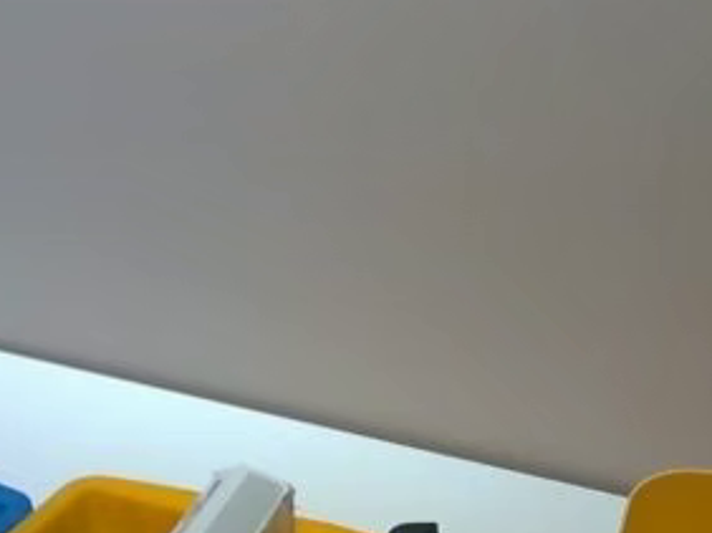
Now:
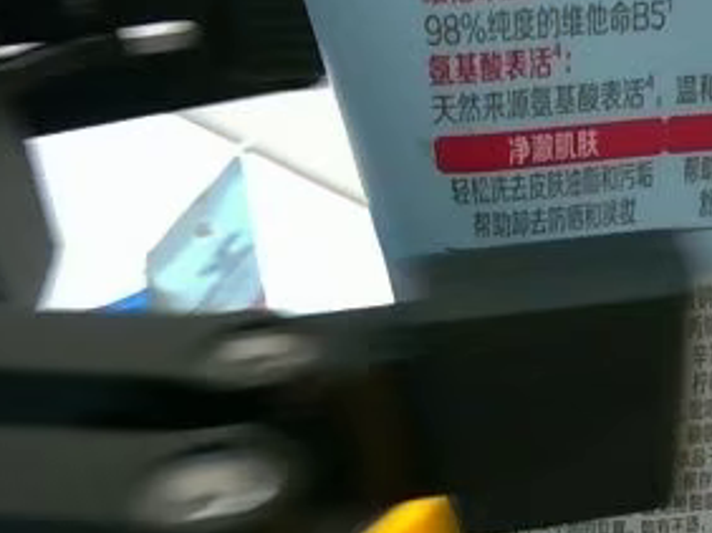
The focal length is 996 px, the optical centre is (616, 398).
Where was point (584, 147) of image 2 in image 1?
out of view
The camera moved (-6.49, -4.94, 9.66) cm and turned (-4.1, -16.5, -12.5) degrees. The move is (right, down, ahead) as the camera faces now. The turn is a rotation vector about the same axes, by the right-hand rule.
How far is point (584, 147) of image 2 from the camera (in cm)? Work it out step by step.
Same point in image 1: out of view, so can't triangulate
Depth by eye: about 7.4 cm
